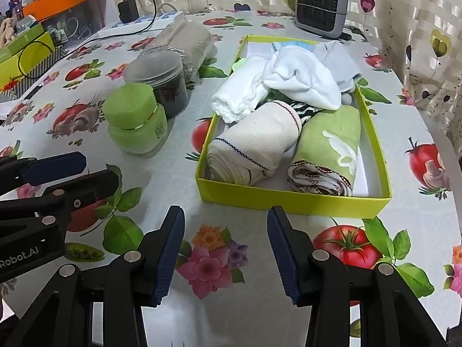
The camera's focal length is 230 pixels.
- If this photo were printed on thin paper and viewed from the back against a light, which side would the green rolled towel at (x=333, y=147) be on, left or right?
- Left.
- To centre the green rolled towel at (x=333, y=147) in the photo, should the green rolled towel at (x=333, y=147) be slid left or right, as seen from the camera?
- Left.
